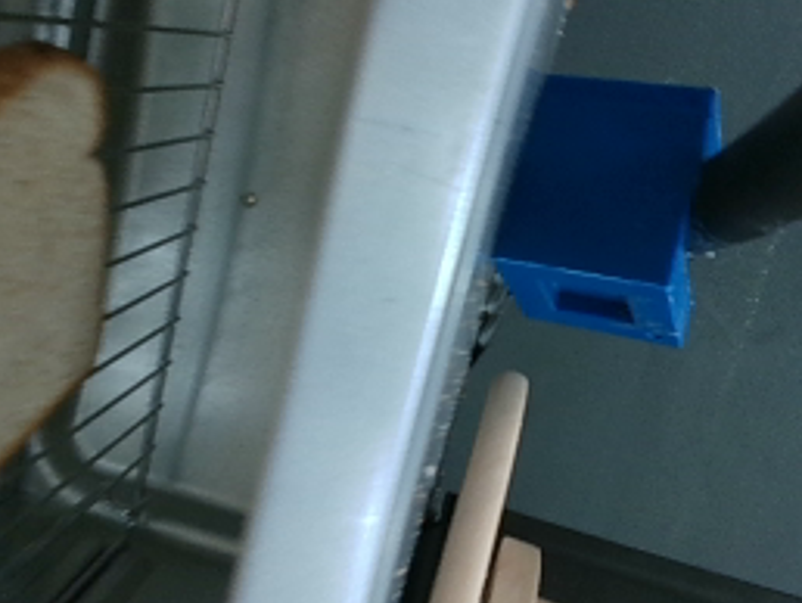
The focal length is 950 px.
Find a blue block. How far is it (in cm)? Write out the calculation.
Location: (592, 231)
Edge pixels: (584, 323), (627, 85)
Size in the image = √((627 - 584)² + (323 - 85)²) = 242 px
Actual size ≈ 5.8 cm
Depth = focal length × actual size / size in the image = 950 × 5.8 / 242 = 22.8 cm
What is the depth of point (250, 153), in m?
0.377
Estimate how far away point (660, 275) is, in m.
0.200
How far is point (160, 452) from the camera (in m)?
0.404
